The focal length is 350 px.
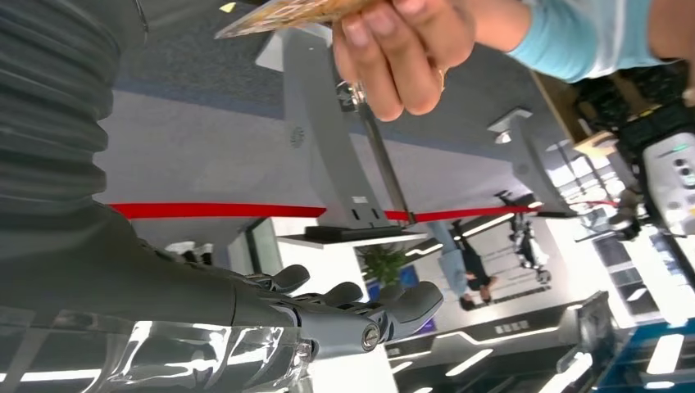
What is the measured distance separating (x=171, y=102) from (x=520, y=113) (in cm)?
286.7

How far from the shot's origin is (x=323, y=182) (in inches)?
53.56

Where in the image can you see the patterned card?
[288,12]

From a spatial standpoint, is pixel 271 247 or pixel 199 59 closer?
pixel 199 59

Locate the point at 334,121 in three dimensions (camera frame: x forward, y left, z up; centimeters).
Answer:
(149.8, 4.8, 33.9)

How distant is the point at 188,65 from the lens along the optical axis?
1.62 metres

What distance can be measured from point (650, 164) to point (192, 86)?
211.7cm

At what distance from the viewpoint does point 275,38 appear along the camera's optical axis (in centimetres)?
158.6

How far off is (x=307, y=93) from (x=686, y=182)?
1570 millimetres

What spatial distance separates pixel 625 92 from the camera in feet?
5.31

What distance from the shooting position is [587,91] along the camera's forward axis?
1.73 m

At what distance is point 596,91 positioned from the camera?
168.8cm

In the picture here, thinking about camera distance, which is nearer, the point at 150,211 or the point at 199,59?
the point at 150,211

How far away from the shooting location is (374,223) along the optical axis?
1.30m

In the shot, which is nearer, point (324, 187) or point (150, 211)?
point (150, 211)

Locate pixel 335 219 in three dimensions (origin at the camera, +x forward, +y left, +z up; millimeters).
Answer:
(1304, 39, -68)

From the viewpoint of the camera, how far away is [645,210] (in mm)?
1554

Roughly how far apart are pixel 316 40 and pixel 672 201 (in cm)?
169.3
